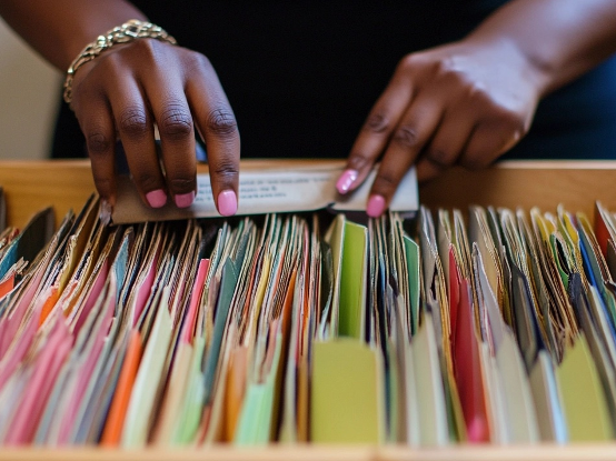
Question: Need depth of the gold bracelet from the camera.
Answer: approx. 49 cm

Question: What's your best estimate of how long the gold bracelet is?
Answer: approx. 6 cm

